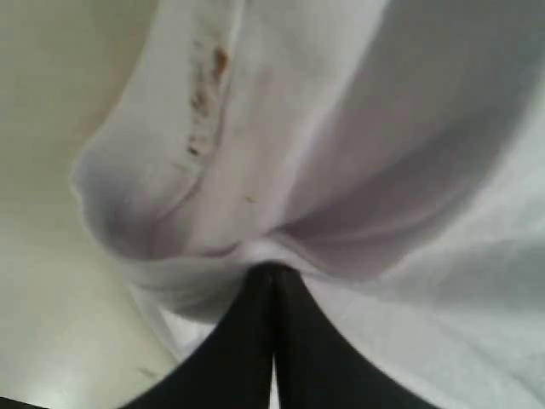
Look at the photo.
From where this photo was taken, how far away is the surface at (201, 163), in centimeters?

~11.1 centimeters

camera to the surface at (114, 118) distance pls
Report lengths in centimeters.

~10.8 centimeters

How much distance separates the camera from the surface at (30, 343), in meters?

~0.196 meters

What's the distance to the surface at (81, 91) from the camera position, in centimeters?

~10.3 centimeters

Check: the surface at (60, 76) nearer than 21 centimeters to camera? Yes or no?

yes

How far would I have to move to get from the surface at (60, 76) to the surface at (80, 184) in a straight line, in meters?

~0.032 meters

